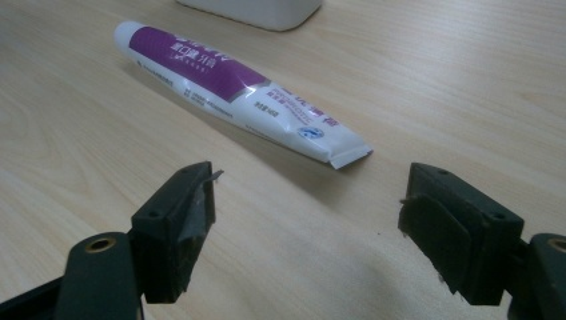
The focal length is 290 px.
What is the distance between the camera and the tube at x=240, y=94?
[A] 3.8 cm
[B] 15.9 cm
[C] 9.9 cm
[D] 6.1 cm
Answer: B
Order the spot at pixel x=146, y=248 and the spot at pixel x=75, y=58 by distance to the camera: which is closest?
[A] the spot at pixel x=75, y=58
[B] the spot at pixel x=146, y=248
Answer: B
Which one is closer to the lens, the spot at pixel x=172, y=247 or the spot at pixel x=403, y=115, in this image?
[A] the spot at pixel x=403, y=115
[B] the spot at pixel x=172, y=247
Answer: B
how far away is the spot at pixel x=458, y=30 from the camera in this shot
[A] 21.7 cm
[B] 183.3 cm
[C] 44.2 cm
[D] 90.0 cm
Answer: A
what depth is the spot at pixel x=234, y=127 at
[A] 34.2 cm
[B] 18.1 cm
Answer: B
